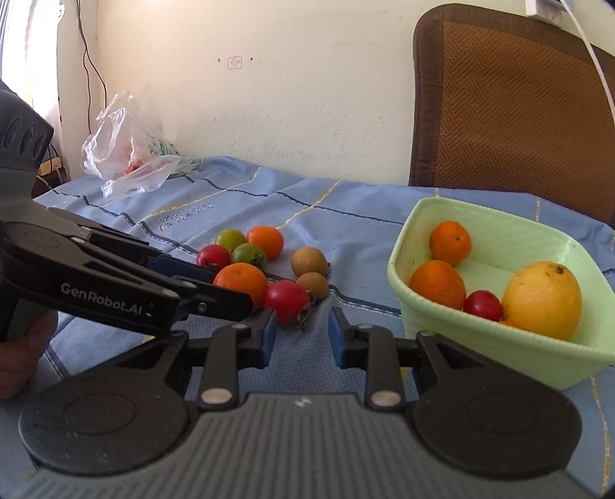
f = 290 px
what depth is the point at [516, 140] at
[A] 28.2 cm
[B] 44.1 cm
A
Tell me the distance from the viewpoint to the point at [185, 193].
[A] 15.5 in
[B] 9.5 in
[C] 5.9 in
A
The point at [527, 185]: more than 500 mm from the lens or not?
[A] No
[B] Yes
A
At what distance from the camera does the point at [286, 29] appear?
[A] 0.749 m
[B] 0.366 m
B
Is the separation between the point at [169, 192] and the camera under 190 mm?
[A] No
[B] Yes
A
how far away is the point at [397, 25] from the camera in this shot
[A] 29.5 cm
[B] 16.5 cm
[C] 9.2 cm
A
